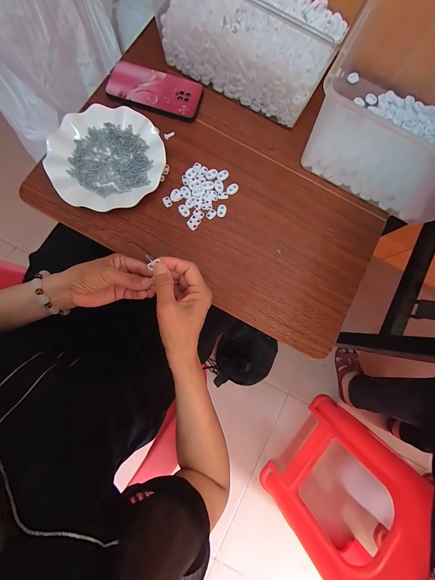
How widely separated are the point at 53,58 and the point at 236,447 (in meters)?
1.202

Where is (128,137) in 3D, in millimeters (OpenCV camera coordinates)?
(-153, -263, 387)

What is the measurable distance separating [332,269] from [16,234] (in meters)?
1.294

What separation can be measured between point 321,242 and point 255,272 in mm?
135

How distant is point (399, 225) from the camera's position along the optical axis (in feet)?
1.934

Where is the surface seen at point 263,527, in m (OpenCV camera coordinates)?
(0.167, 0.857, 0.813)

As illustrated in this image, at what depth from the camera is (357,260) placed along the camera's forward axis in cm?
39.9

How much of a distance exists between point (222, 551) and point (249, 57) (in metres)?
1.330

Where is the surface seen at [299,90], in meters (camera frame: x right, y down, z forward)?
(0.134, -0.325, 0.367)

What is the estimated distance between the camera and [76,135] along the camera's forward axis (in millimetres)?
381

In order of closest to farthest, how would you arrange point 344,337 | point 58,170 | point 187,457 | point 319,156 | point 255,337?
point 187,457 < point 58,170 < point 319,156 < point 344,337 < point 255,337

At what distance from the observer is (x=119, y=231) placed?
1.225ft

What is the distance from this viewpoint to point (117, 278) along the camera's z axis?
302 millimetres

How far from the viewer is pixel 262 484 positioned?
79.4 centimetres

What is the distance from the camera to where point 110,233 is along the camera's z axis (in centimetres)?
37.2

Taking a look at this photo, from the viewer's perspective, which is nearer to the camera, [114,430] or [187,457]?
[187,457]

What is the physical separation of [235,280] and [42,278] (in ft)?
0.899

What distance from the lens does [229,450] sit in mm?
818

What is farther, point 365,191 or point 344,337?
point 344,337

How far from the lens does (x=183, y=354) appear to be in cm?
27.7

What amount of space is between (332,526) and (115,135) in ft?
4.372

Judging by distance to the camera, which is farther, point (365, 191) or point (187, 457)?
point (365, 191)

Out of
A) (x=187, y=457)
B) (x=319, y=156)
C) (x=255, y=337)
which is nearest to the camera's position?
(x=187, y=457)
